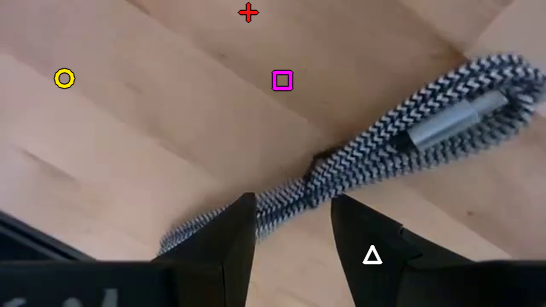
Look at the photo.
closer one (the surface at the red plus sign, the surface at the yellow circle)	the surface at the red plus sign
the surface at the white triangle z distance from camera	3.0 inches
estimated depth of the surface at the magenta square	3.8 inches
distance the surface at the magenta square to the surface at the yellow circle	3.5 inches
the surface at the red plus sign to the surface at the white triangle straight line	3.2 inches
